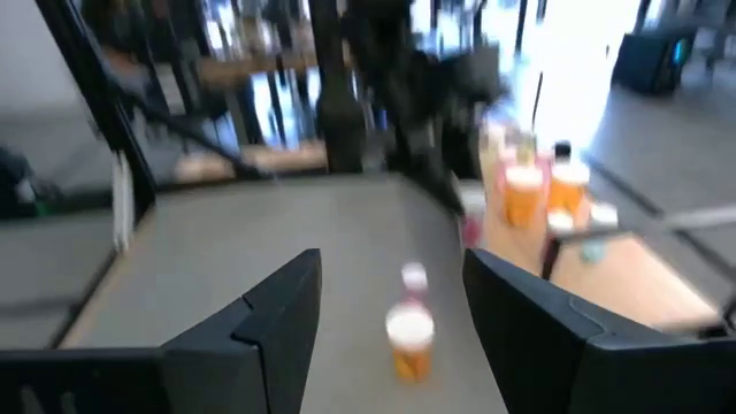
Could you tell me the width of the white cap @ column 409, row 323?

4cm

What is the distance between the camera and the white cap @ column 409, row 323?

36cm

